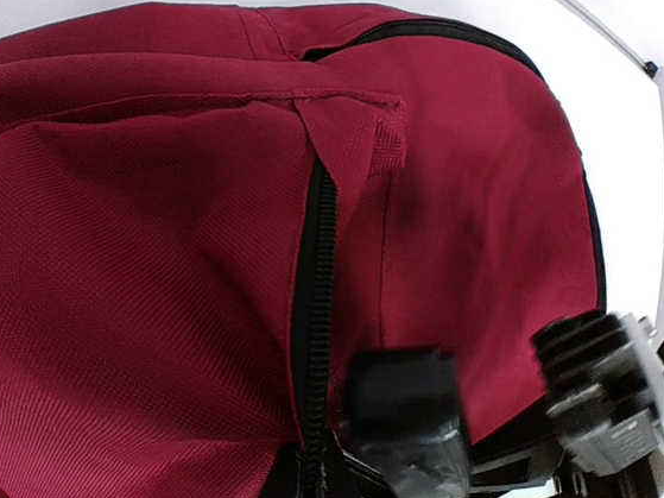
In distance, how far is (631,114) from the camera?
0.434 m

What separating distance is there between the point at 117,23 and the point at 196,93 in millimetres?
69

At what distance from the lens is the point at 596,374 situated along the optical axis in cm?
7.7

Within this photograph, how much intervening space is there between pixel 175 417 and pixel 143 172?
0.084 metres

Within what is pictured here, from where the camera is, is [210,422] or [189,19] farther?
[189,19]

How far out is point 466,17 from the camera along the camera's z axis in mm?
300

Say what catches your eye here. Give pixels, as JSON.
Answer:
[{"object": "black zipper", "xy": [315, 291]}]

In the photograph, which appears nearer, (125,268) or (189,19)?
(125,268)

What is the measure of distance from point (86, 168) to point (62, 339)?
6.0 cm

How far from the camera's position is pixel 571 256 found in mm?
217

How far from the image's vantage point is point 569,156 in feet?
0.694

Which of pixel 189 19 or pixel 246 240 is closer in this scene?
pixel 246 240

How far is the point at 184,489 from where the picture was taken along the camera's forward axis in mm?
113

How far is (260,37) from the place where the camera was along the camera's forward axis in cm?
17.6

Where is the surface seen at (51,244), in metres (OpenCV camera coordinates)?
(-0.093, -0.001, 0.113)

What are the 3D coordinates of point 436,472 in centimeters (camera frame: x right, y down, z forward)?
(3.7, 7.7, 12.2)

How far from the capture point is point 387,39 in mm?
168
